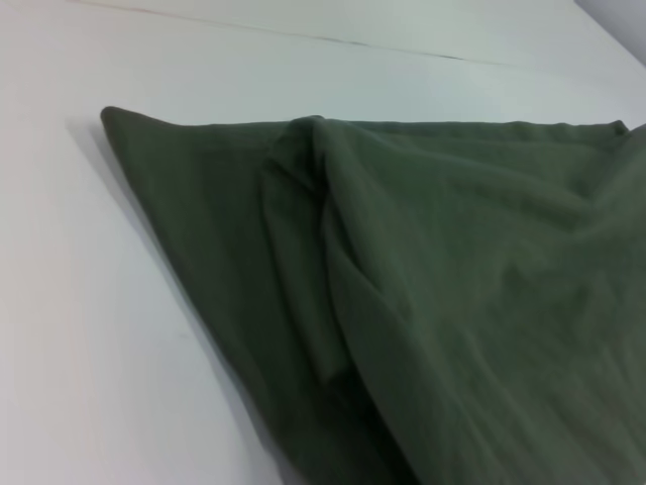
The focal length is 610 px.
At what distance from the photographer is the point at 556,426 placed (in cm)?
28.8

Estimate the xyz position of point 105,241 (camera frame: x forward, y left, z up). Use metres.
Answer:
(0.246, 0.084, 0.002)

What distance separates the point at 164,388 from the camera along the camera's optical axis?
0.214m

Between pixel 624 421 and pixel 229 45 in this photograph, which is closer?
pixel 624 421

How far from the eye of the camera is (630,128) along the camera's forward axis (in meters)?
0.642

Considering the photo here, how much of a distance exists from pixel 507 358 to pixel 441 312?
40 mm

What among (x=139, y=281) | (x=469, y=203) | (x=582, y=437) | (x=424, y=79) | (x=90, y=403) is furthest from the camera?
(x=424, y=79)

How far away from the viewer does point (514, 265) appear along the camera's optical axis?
36.1 cm

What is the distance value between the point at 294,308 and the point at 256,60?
204 mm

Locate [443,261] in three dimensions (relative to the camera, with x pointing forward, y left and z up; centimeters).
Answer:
(33.5, -6.9, -0.8)

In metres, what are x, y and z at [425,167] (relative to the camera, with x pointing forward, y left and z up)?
(0.386, -0.069, 0.050)

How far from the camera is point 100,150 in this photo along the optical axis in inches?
11.01

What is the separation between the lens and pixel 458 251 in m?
0.348

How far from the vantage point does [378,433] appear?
9.43 inches

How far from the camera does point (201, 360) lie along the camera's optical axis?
9.00 inches

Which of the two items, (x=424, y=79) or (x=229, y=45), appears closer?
(x=229, y=45)

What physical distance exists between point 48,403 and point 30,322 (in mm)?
31

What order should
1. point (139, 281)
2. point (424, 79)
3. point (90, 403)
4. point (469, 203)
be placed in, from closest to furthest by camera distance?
point (90, 403)
point (139, 281)
point (469, 203)
point (424, 79)

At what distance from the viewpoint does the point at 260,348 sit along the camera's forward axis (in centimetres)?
24.2

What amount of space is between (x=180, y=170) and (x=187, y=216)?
0.030m

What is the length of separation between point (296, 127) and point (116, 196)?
11.8 cm

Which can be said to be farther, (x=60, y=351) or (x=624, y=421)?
(x=624, y=421)

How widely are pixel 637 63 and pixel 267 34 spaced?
652 millimetres
